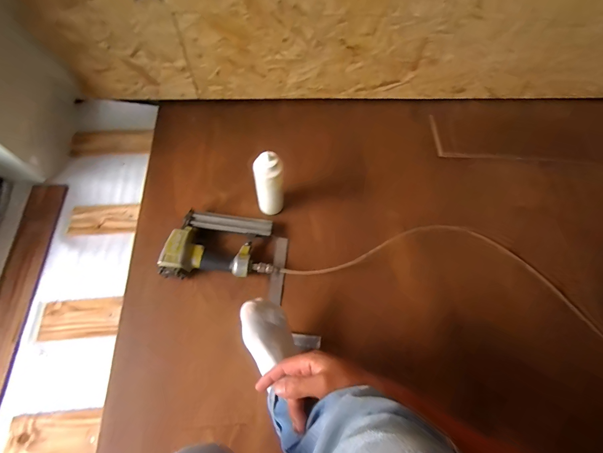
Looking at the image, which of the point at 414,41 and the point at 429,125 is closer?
the point at 414,41

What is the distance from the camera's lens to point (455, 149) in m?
0.846

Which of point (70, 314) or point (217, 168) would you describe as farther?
point (217, 168)

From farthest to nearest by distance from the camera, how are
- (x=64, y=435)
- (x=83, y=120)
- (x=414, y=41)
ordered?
(x=83, y=120) > (x=414, y=41) > (x=64, y=435)

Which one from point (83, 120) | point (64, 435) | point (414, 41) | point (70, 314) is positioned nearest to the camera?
point (64, 435)

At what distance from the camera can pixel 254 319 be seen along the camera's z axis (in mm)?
520

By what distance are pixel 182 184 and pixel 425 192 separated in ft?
2.077

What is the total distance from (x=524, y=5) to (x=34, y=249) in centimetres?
129.1

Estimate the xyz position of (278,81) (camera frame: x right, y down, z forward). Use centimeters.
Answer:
(-6.4, -41.2, 84.5)

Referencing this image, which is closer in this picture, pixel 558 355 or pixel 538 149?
pixel 558 355

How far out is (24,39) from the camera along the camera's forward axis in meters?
0.530

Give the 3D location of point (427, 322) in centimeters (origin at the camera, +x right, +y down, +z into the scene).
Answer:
(32.1, 24.4, 75.4)

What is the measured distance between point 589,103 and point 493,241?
711 millimetres

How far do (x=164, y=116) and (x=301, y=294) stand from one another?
64.5 centimetres

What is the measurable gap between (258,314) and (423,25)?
0.764 m

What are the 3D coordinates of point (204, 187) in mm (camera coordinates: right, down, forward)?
(-252, -100, 773)

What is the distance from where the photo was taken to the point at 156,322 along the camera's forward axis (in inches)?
25.43

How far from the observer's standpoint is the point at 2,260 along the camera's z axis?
0.694 metres

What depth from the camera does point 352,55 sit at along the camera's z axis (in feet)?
2.575

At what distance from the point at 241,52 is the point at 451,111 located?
0.649 metres

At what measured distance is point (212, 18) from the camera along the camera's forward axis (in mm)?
666

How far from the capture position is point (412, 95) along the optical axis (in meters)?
0.915

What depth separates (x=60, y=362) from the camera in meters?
0.618
